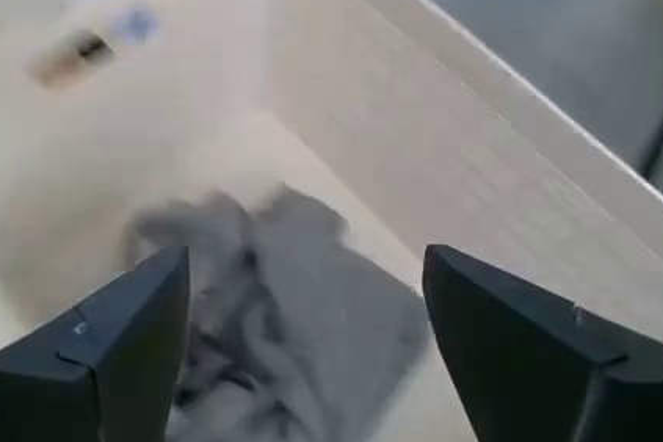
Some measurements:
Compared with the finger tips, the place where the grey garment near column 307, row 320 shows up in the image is lower.
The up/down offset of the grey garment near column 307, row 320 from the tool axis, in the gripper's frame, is 18 centimeters down.
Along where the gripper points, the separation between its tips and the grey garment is 23 centimeters.
